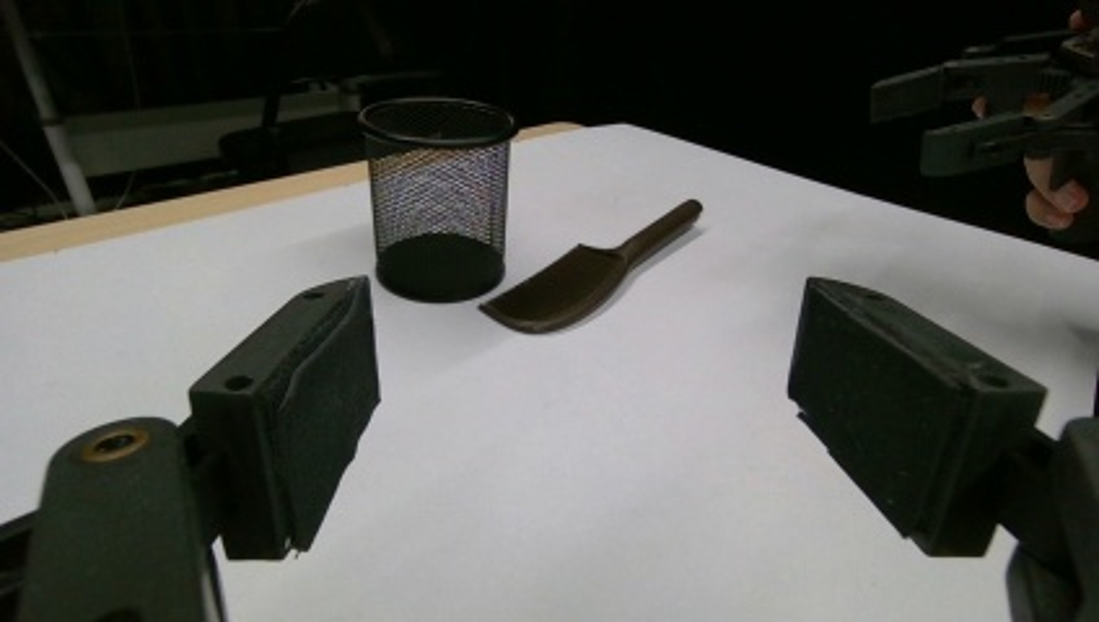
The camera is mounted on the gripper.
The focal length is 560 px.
Figure out the length of the cup. Answer: 12.5 centimeters
Planning a pinch grasp: is the cup narrower than the 16 centimeters finger gap? (Y/N) Answer: Y
